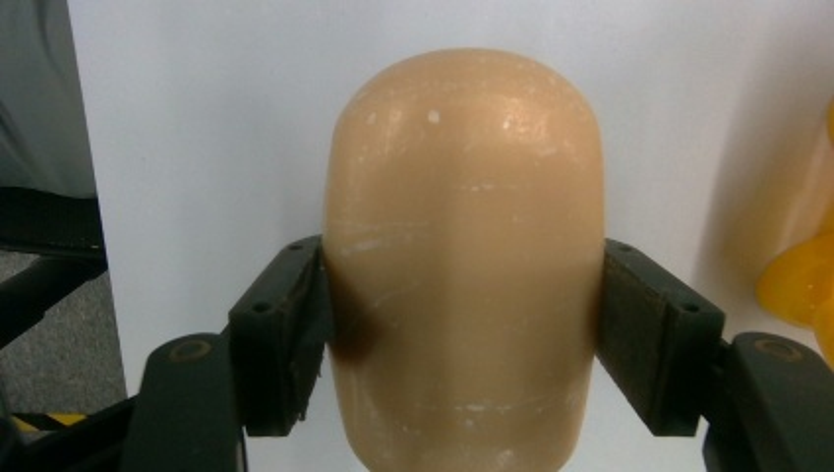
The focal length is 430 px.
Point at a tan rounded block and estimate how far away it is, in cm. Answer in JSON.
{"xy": [465, 211], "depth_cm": 7.5}
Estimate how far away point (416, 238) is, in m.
0.077
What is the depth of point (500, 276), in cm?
7.8
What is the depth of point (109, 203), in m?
0.158
